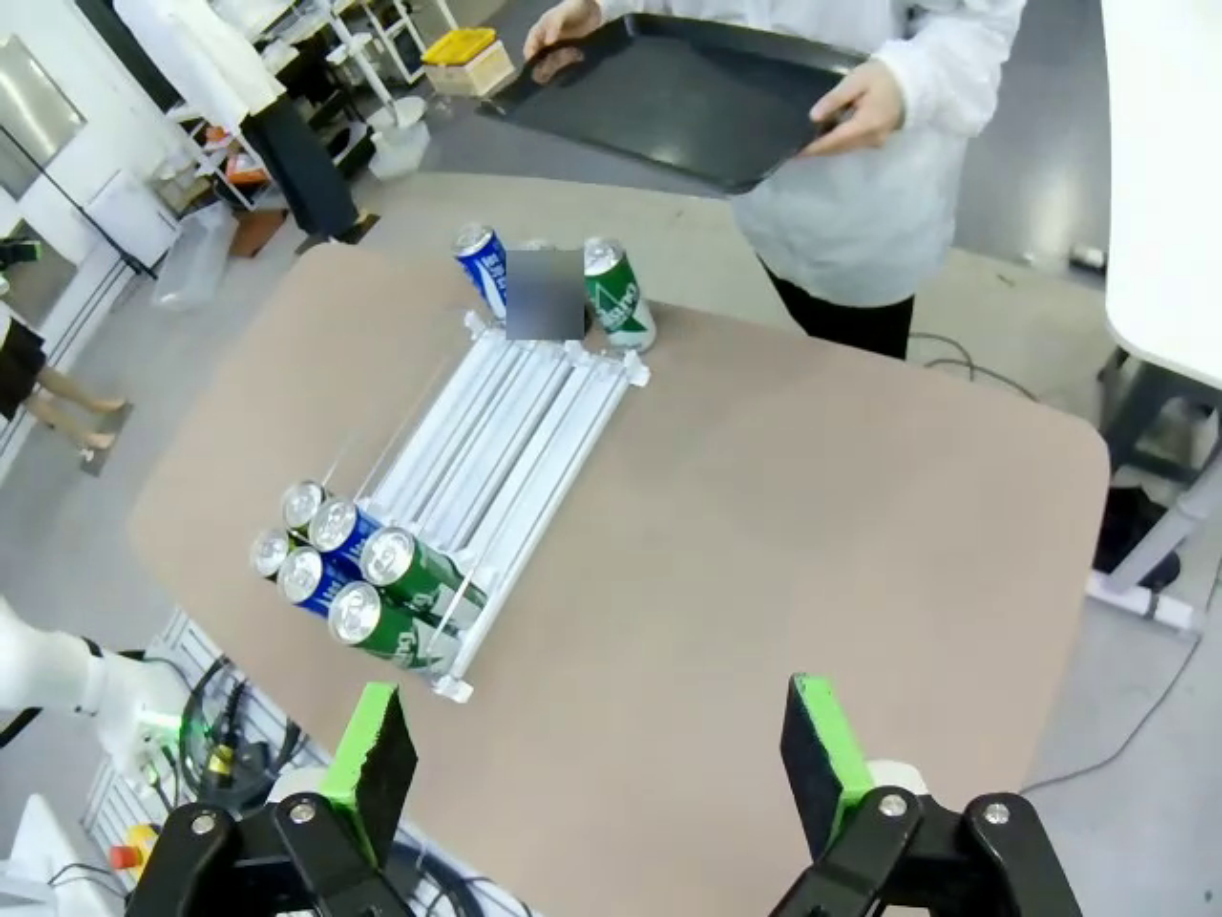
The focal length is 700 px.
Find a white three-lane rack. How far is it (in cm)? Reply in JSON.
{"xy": [478, 482], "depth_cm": 71.2}
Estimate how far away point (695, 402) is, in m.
0.68
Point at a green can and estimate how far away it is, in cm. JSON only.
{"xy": [625, 316], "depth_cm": 68.1}
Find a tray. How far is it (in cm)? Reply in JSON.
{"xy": [715, 109], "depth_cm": 58.3}
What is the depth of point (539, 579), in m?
0.65
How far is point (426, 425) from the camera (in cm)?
77.3
